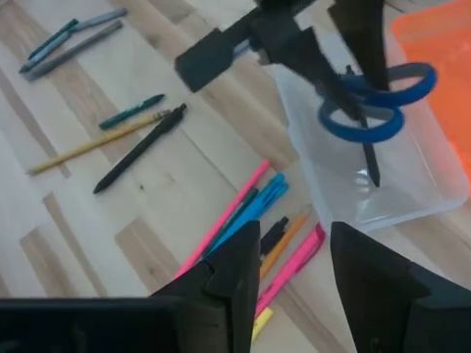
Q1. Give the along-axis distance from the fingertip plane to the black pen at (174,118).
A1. About 0.280 meters.

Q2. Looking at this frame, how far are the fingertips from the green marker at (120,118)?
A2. About 0.349 meters.

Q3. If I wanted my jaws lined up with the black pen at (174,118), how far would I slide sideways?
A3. Left: 0.119 meters.

